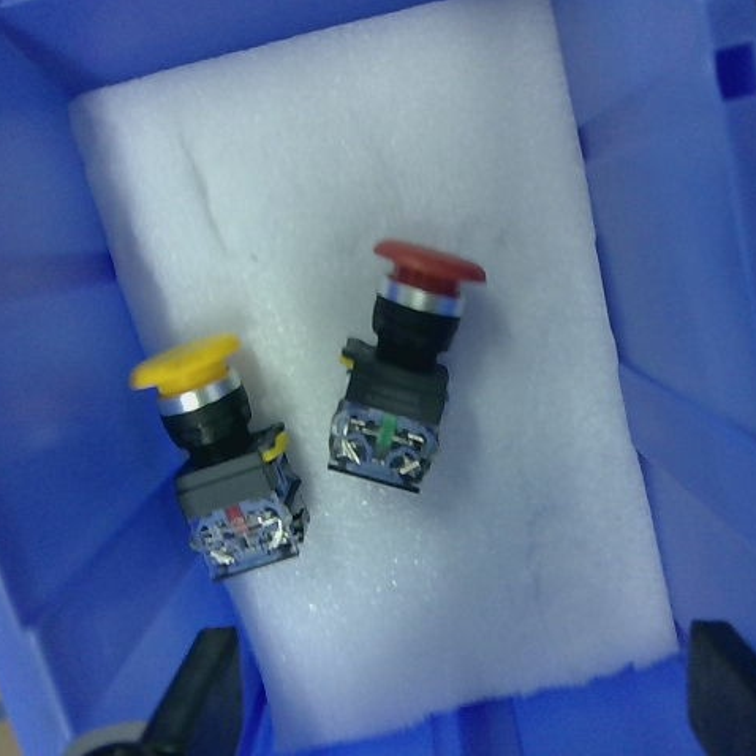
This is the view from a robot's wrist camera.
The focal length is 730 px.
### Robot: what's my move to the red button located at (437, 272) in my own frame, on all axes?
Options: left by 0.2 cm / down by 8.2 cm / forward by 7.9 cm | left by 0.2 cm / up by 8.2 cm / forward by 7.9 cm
left by 0.2 cm / up by 8.2 cm / forward by 7.9 cm

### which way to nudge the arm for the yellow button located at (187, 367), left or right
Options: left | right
left

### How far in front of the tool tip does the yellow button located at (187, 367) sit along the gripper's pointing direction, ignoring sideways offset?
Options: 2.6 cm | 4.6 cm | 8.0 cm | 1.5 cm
8.0 cm

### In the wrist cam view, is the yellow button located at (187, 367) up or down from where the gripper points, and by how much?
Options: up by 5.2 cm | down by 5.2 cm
up by 5.2 cm

